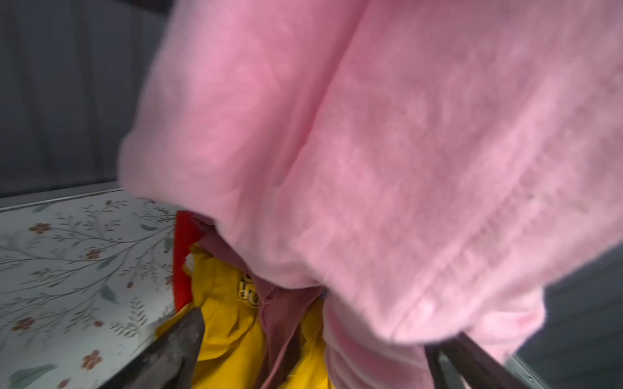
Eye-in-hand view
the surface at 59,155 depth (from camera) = 343 millimetres
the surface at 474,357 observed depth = 66 millimetres
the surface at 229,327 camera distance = 279 millimetres
